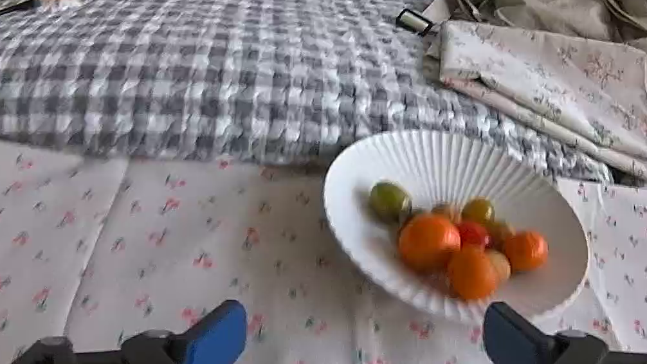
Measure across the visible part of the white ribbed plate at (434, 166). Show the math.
Actual size ≈ 21.0 cm
Opposite edges: (324, 186), (587, 268)
Apparent size = sqrt((587 - 324)^2 + (268 - 186)^2) = 275 px
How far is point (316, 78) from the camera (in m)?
0.445
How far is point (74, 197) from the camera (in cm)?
34.7
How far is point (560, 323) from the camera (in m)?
0.344
